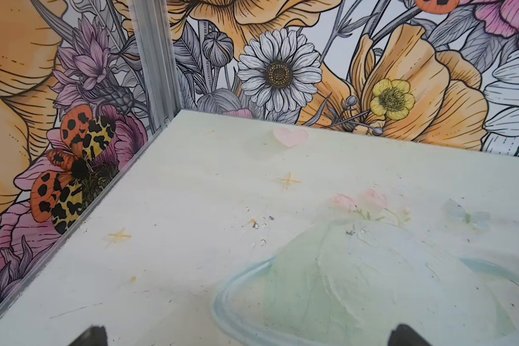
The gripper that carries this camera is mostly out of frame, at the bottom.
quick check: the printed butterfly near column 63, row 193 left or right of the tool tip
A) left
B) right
A
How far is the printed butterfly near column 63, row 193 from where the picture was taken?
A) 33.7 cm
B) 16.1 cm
A
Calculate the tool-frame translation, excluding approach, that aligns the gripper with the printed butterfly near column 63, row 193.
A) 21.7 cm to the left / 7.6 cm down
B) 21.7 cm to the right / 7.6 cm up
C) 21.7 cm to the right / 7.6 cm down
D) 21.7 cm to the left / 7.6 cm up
A
